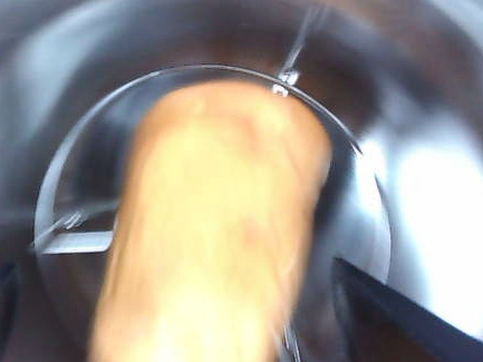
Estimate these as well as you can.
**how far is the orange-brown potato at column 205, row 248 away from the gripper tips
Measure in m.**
0.016 m

